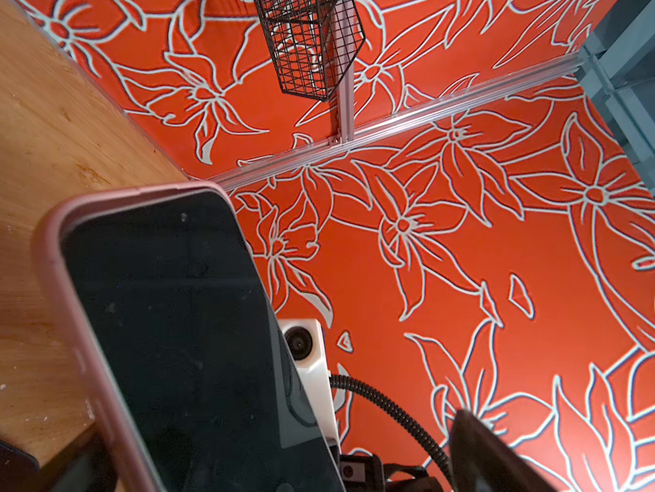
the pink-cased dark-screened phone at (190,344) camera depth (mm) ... 90
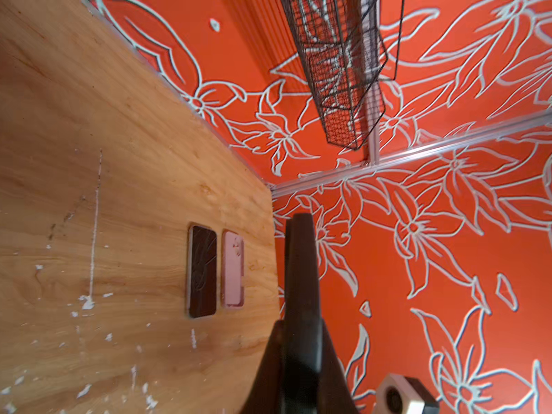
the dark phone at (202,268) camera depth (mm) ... 438
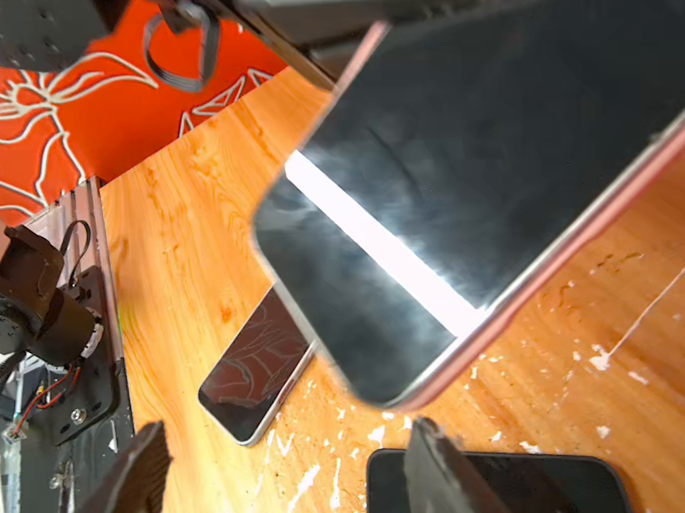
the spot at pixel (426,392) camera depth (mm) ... 106
